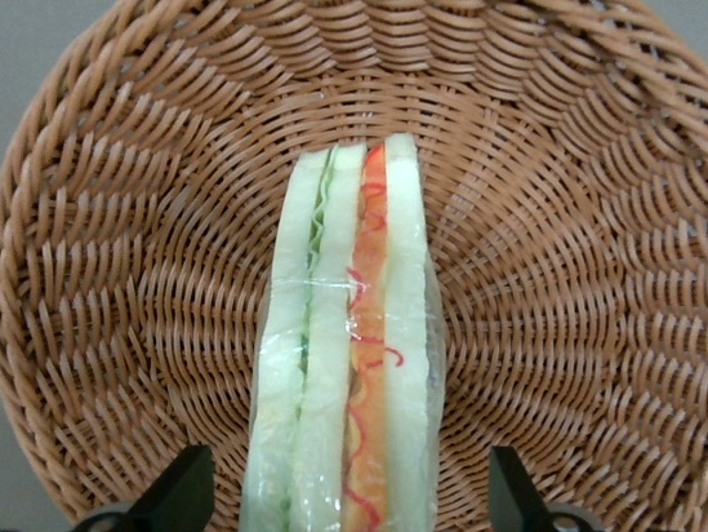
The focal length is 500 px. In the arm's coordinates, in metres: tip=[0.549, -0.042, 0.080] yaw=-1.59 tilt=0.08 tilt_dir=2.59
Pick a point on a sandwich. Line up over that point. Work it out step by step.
Sandwich: at (351, 515)
Where the gripper would land: (354, 457)
Offset right in the image ≈ 0.004 m
Offset up in the image ≈ 0.007 m, ignoring height (the point only appears below the landing spot because of the viewpoint)
Image right, in the arm's axes = (cos(yaw), sin(yaw)) = (cos(-1.59), sin(-1.59)) = (-0.019, -1.000)
Image up, in the arm's axes = (-sin(yaw), cos(yaw)) = (1.000, -0.019)
Move = offset right · image right + offset up · image up = 0.004 · (-0.019, -1.000) + 0.007 · (1.000, -0.019) = (0.007, -0.004) m
Goal = tip + move = (0.549, -0.042) + (0.007, -0.004) = (0.556, -0.046) m
Length of the move = √(0.007² + (-0.004)²) = 0.008 m
Lined up to begin with (within 0.02 m)? 0.008 < 0.02, so yes
